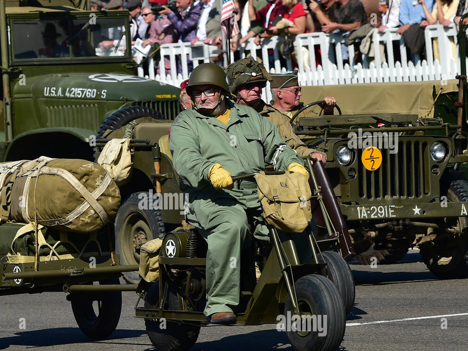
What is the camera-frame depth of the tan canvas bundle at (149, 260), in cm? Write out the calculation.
Edge pixels: (154, 238), (150, 283)
True span across the view: about 32.4 cm
Span in pixels = sqrt((154 - 150)^2 + (283 - 238)^2) = 45 px
Focal length: about 2370 px
Depth = focal length * true span / span in pixels = 2370 * 32.4 / 45 = 1706.4 cm
